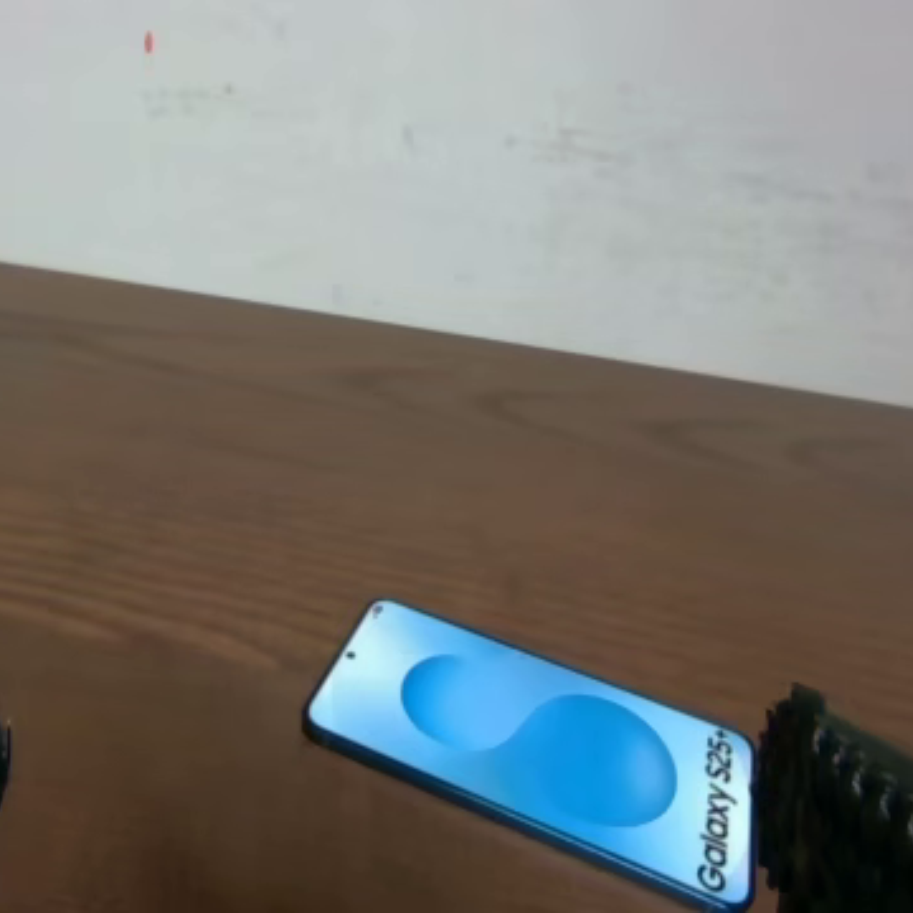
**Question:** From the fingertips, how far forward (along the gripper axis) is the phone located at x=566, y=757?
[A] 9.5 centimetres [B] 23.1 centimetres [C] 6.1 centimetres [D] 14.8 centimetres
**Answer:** [D] 14.8 centimetres

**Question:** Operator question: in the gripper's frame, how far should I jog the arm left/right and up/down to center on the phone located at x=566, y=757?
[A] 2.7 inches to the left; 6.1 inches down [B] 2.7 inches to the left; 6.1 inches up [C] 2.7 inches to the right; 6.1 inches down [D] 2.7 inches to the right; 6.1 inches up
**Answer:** [C] 2.7 inches to the right; 6.1 inches down

